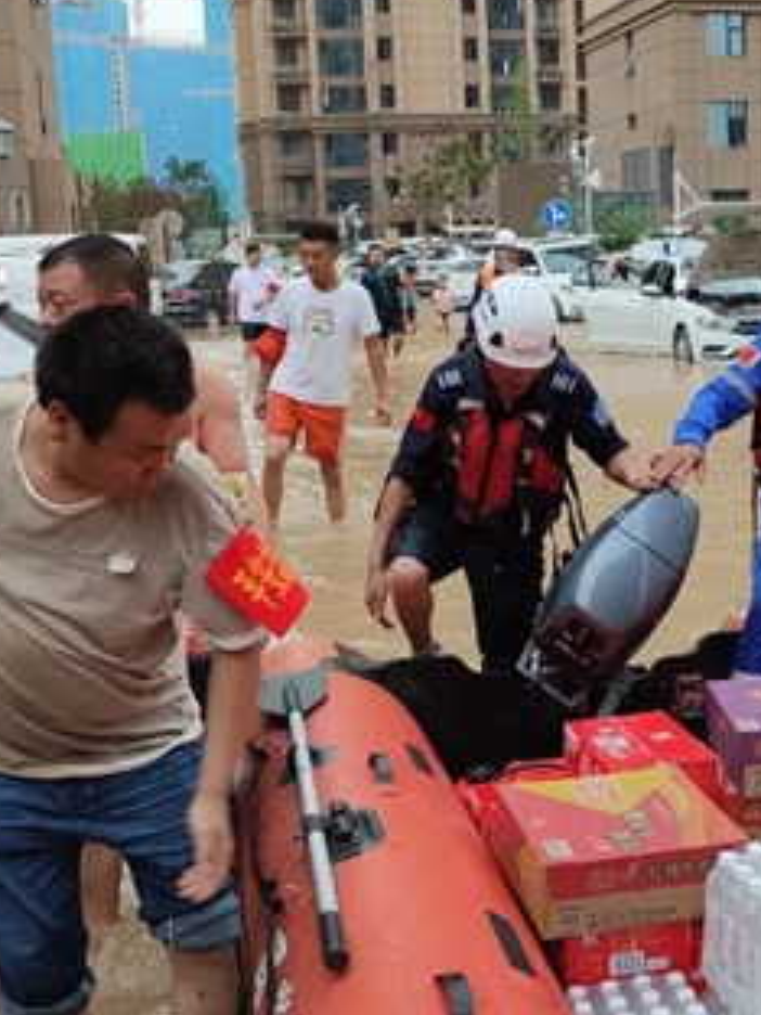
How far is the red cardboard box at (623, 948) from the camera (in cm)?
283.2
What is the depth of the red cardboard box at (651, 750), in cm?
347.5
